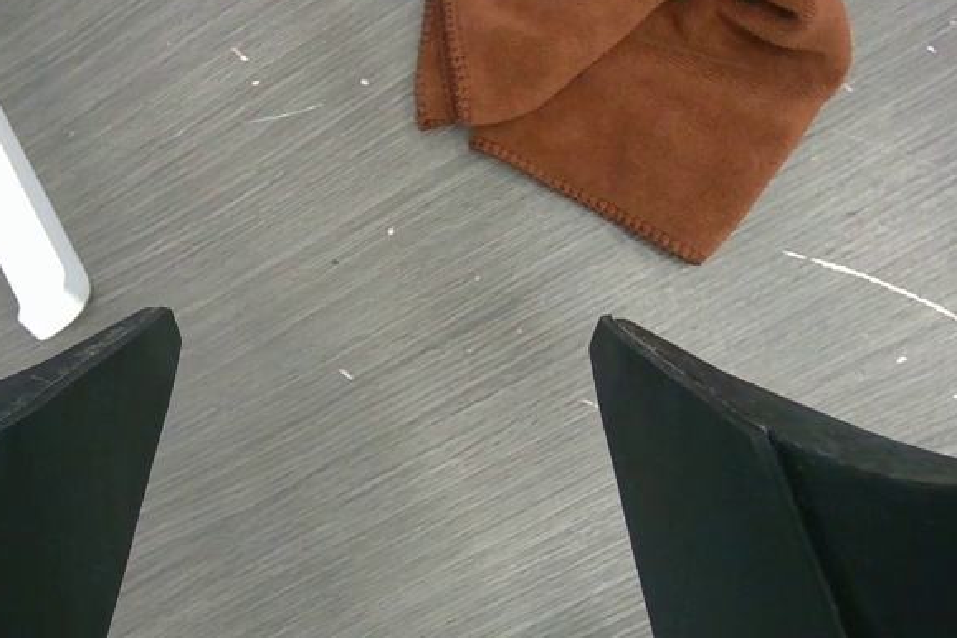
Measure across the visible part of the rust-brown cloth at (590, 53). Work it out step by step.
Actual size ≈ 17.1 cm
Opposite edges: (420, 53), (850, 53)
Size in the image = 850 - 420 = 430 px
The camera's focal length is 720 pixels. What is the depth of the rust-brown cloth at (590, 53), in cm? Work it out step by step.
Depth = focal length × actual size / size in the image = 720 × 17.1 / 430 = 28.6 cm
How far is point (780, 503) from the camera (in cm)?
7.8
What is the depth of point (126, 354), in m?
0.122
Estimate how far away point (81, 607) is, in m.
0.105
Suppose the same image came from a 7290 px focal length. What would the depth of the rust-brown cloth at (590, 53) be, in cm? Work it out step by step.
Depth = focal length × actual size / size in the image = 7290 × 17.1 / 430 = 289.9 cm
